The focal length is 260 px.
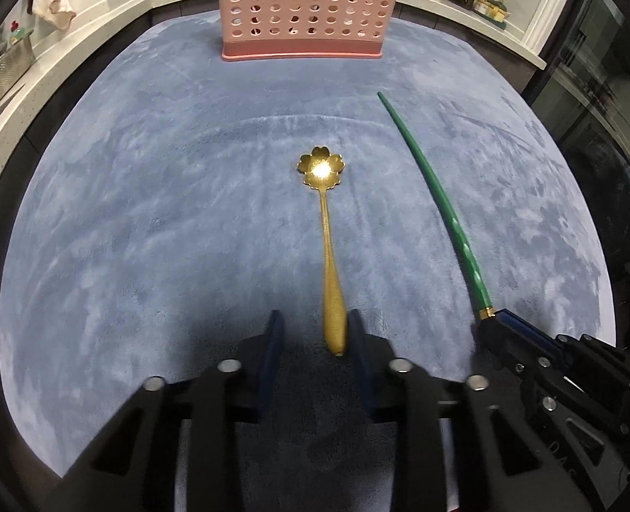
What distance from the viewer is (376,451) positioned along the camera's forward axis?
0.10 meters

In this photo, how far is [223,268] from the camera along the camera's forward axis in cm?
13.0

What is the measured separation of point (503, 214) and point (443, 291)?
9.6 cm

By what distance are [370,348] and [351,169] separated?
0.375 ft

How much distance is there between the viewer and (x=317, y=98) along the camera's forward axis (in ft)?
0.61

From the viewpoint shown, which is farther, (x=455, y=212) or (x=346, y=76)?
(x=346, y=76)

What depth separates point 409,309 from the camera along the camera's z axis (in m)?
0.13

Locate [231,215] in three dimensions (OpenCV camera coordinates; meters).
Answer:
(-0.048, -0.023, 0.141)

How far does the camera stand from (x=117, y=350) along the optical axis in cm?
10.6

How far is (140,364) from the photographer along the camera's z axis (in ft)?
0.35

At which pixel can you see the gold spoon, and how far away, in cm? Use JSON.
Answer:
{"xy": [328, 250], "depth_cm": 13.9}

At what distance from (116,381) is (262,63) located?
290 mm

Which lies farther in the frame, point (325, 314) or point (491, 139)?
point (491, 139)

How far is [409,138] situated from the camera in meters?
0.18

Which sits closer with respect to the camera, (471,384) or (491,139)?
(471,384)

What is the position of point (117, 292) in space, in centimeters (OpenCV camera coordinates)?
(-11.5, 2.2, 11.7)

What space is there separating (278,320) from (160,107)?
0.21m

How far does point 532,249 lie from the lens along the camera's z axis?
0.16 meters
